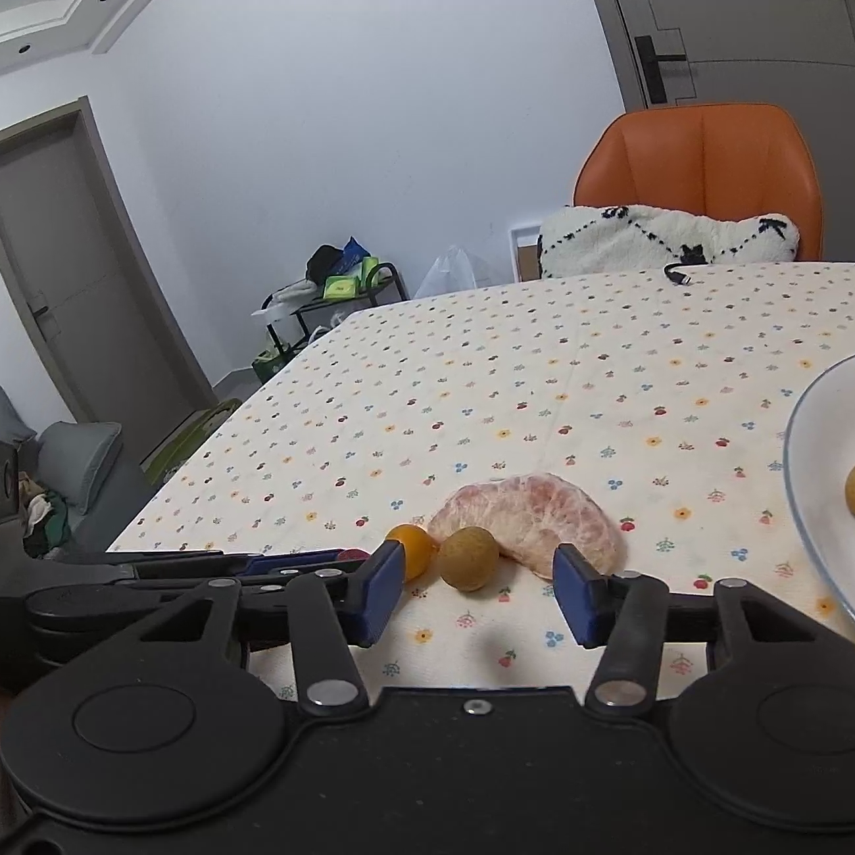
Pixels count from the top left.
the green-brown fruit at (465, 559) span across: 2.6 centimeters
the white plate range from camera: 18.7 centimeters
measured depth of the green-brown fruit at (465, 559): 19.8 centimeters
